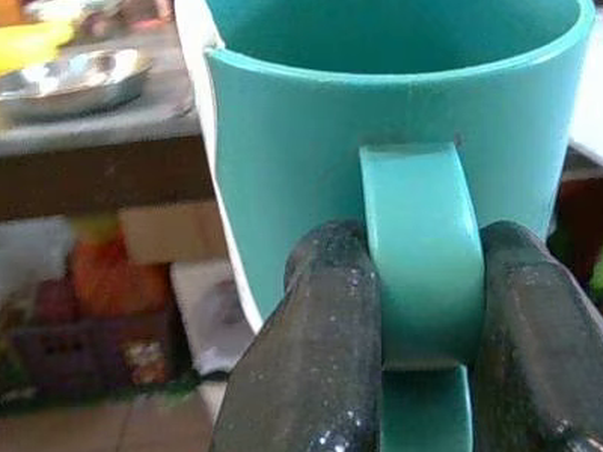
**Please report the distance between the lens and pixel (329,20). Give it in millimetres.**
About 150 mm from the camera.

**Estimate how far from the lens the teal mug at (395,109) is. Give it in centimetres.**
I'd say 8.7 cm.

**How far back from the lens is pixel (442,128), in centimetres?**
Roughly 8.9 cm from the viewpoint.

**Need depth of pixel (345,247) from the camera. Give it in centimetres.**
Somewhere near 8.1 cm.

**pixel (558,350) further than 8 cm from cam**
No

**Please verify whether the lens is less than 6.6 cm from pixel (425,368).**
No

